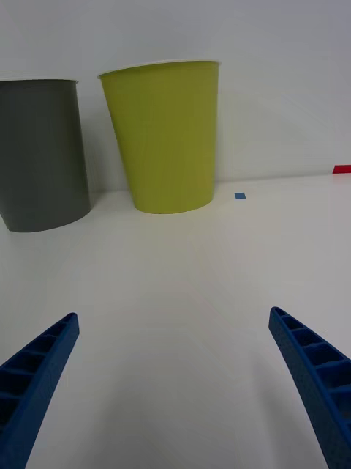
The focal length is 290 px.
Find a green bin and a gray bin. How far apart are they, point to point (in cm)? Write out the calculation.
Green bin: pixel (164, 140), depth: about 44.5 cm
Gray bin: pixel (40, 157), depth: about 44.6 cm
Offset in the image plane: about 19.6 cm
Depth offset = 44.6 - 44.5 = 0.1 cm
Distance = sqrt(offset in the image plane^2 + depth offset^2) = sqrt(19.6^2 + 0.1^2) = 19.6 cm
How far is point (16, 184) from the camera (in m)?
0.448
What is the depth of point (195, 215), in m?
0.483
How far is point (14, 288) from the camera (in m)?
0.332
